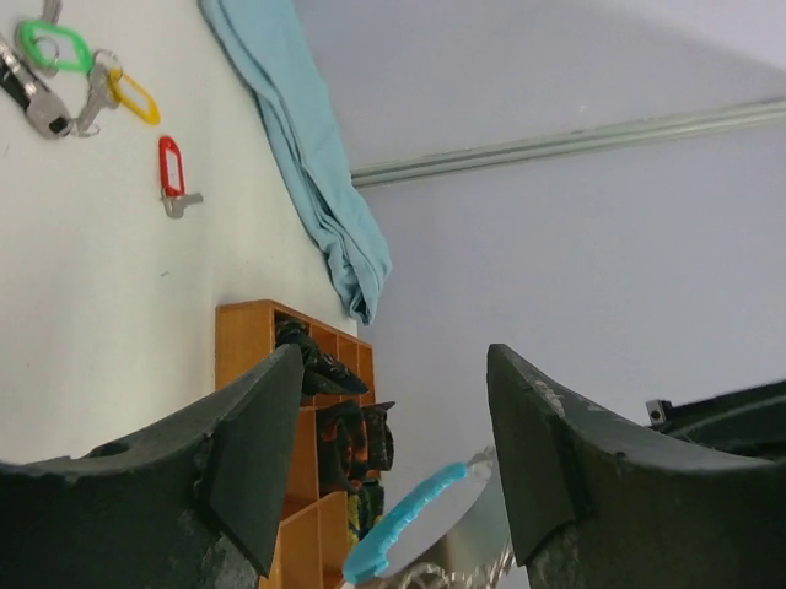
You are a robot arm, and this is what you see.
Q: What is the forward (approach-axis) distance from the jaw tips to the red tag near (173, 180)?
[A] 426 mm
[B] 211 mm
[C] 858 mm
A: [B] 211 mm
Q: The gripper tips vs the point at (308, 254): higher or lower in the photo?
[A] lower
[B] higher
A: [A] lower
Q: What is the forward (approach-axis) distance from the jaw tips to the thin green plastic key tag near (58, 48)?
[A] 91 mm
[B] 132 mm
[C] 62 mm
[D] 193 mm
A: [D] 193 mm
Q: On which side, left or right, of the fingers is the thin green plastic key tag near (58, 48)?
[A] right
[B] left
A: [B] left
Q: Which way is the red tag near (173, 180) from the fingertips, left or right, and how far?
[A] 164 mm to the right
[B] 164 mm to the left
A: [B] 164 mm to the left
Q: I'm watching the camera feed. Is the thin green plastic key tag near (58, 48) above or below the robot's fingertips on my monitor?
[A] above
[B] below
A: [A] above
